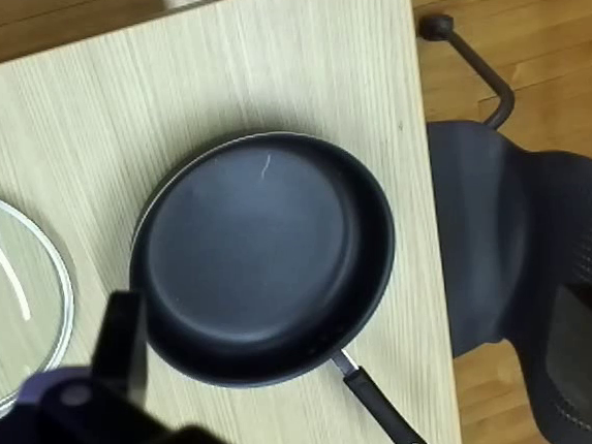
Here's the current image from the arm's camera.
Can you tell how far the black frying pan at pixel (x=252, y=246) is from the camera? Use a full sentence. The camera sees the black frying pan at pixel (x=252, y=246) at a depth of 31.7 in.
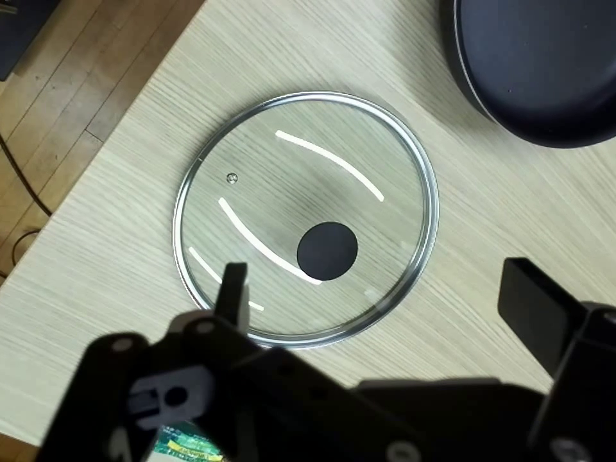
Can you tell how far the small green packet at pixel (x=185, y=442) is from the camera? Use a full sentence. The camera sees the small green packet at pixel (x=185, y=442) at a depth of 20.3 in.
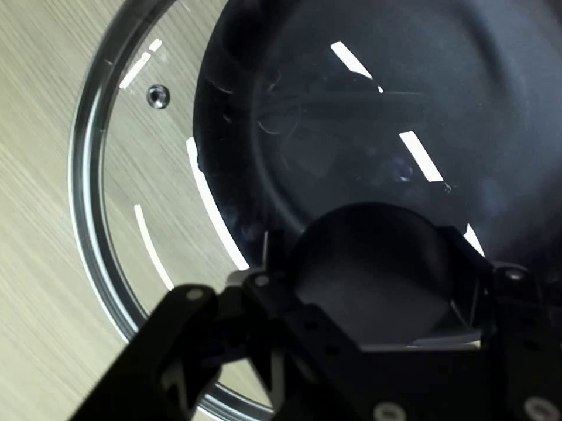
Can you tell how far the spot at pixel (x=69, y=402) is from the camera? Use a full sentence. The camera sees the spot at pixel (x=69, y=402) at a depth of 18.6 in.
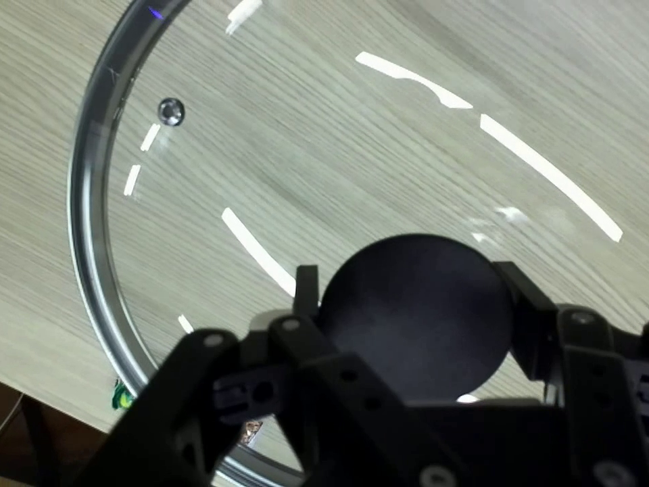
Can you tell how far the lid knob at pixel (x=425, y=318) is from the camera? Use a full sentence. The camera sees the lid knob at pixel (x=425, y=318) at a depth of 5.5 in.
